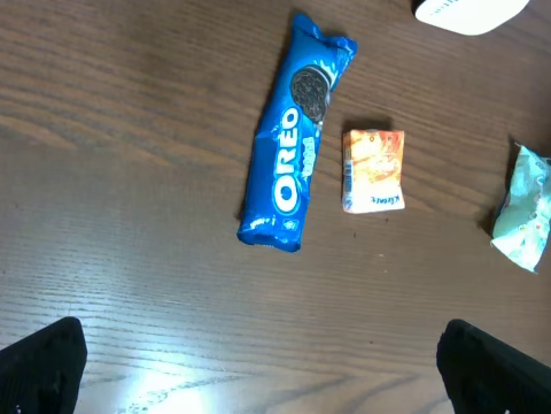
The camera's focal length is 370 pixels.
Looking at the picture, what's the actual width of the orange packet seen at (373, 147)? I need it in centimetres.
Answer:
5.1
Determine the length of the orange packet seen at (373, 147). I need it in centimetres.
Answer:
7.2
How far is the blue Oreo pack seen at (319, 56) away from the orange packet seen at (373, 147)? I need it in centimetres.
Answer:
9.1
